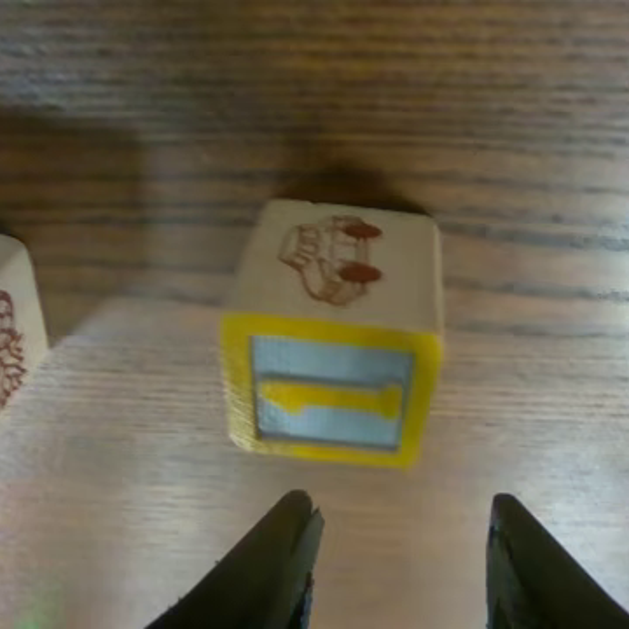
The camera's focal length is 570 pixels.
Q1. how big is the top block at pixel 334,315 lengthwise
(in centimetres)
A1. 4.1 centimetres.

